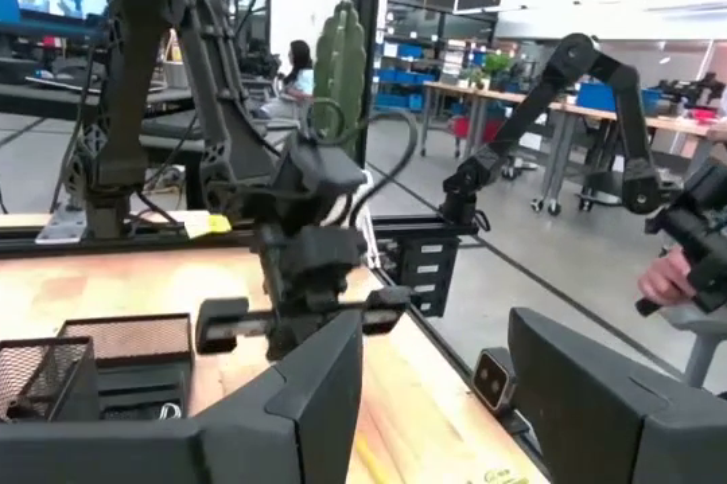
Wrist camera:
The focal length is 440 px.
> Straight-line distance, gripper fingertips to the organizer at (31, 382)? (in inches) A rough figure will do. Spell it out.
Twelve inches
